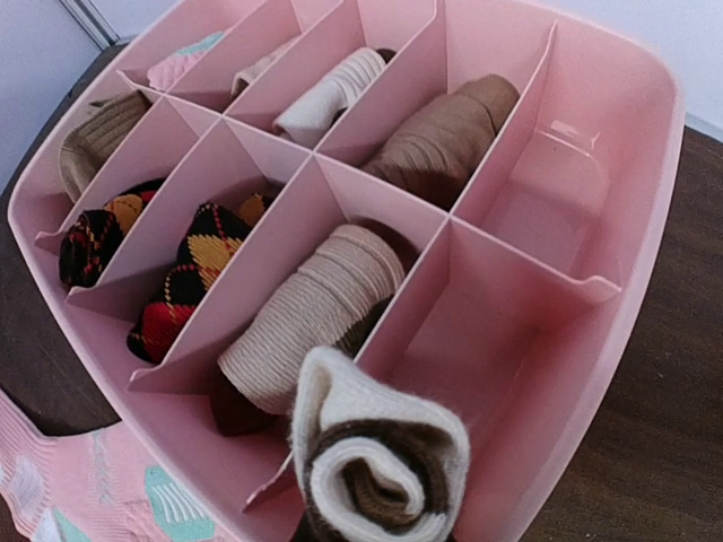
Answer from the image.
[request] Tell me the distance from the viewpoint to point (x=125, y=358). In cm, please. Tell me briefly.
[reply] 13.3 cm or so.
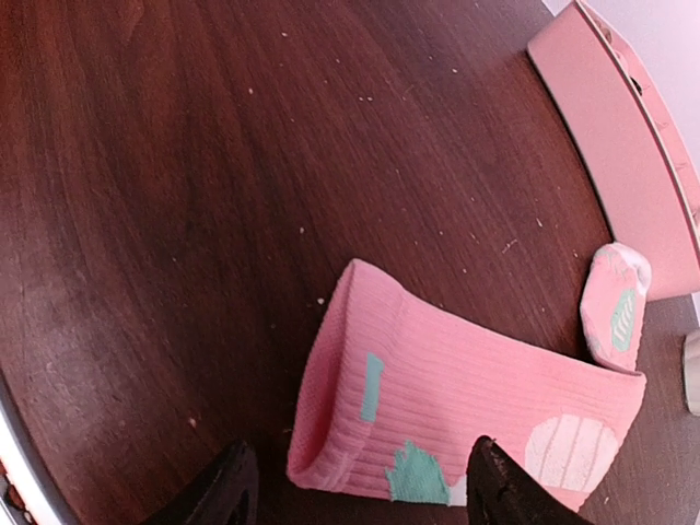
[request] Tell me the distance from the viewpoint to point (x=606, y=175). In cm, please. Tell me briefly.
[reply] 27.6 cm or so.
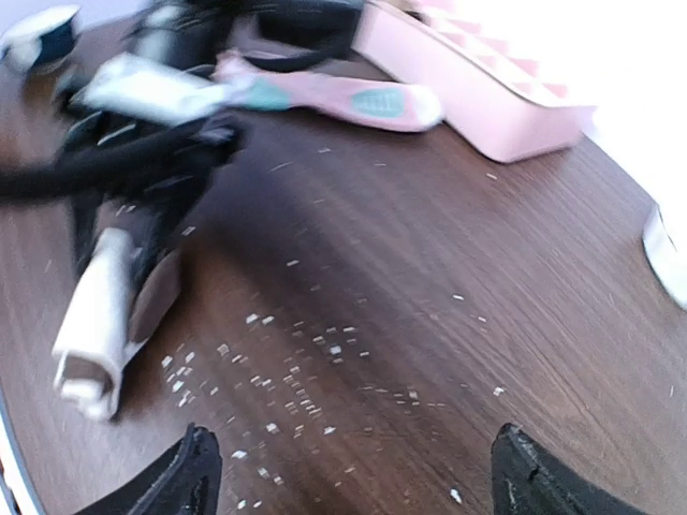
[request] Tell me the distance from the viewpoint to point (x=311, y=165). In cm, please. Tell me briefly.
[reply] 27.8 cm or so.
